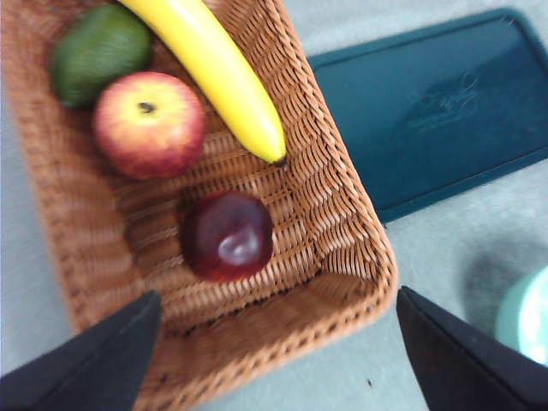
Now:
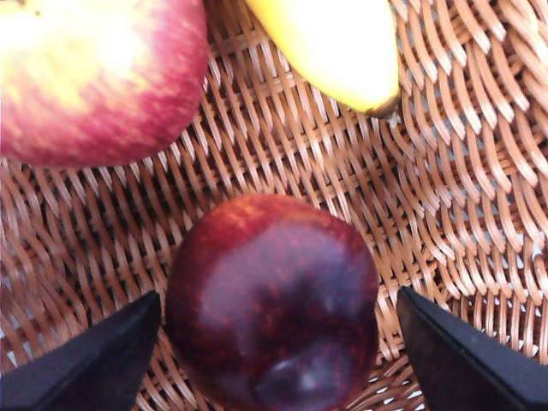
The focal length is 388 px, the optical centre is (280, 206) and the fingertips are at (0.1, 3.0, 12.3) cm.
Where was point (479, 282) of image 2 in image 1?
[330, 245]
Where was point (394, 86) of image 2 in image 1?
[283, 151]
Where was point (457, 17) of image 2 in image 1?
[305, 126]
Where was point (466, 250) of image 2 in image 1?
[323, 230]
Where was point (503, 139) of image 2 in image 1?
[325, 173]
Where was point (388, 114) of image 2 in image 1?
[283, 164]
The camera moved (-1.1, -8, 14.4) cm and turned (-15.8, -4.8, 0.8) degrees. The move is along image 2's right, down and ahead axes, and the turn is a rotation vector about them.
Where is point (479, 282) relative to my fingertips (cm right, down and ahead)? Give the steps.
Match in image 1: (330, 245)
Lens distortion: small
With the camera's turn undone = (330, 245) rotated by (15.8, 4.8, -0.8) degrees = (364, 136)
Parallax in y = 136 - 282 = -146 px
Pixels from centre = 136 - 206 = -70 px
Depth = (focal length * move down - pixels from centre * move ahead) / parallax = (388 * (-8) - (-70) * 14.4) / (-146) = (-3104 - (-1008)) / (-146) = -2096 / (-146) = 14.4 cm
Right of the camera = (x - centre x) * depth / focal length = (479 - 280) * 14.4 / 388 = 7.4 cm
Down from the camera = (y - centre y) * depth / focal length = (282 - 206) * 14.4 / 388 = 2.8 cm
From the fingertips = (right, down, depth) - fingertips = (7.4, 2.8, 14.4) - (0.1, 3.0, 12.3) = (7.3, -0.2, 2.1) cm
Between the fingers? no
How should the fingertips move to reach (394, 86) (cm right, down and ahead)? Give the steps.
Match in image 1: (283, 151)
Lens distortion: small
With the camera's turn undone = (283, 151) rotated by (15.8, 4.8, -0.8) degrees = (316, 33)
Parallax in x = 316 - 394 = -78 px
Pixels from centre = 316 - 280 = 36 px
Depth = (focal length * move right - pixels from centre * move ahead) / parallax = (388 * (-1.1) - 36 * 14.4) / (-78) = (-426.8 - 518.4) / (-78) = -945.2 / (-78) = 12.1 cm
Right of the camera = (x - centre x) * depth / focal length = (394 - 280) * 12.1 / 388 = 3.6 cm
Down from the camera = (y - centre y) * depth / focal length = (86 - 206) * 12.1 / 388 = -3.7 cm
From the fingertips = (right, down, depth) - fingertips = (3.6, -3.7, 12.1) - (0.1, 3.0, 12.3) = (3.5, -6.7, -0.2) cm
Between the fingers? no
